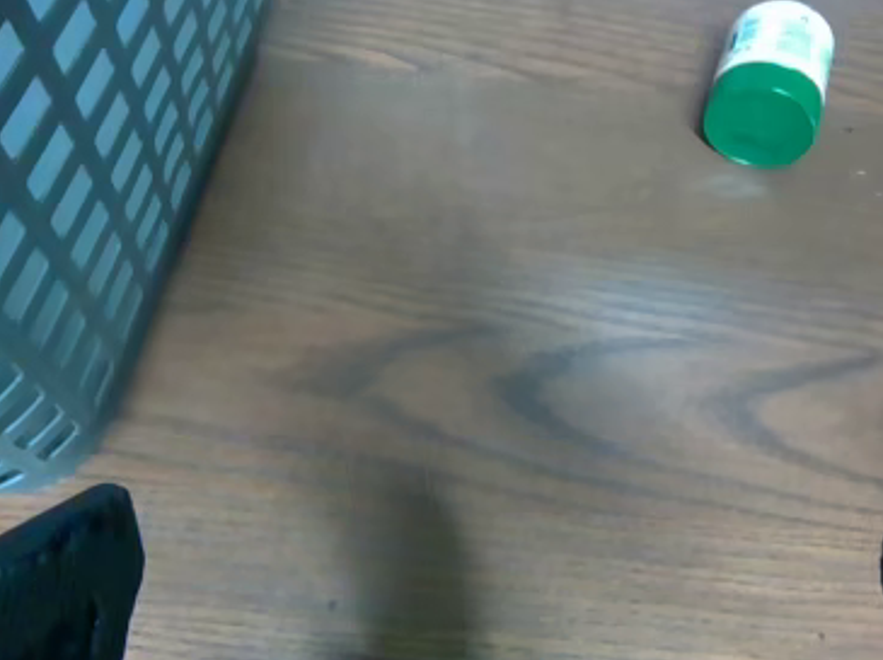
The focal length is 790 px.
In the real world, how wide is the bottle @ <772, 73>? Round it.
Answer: 6 centimetres
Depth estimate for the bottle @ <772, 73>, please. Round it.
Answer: 45 centimetres
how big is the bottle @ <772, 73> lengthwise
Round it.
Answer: 10 centimetres
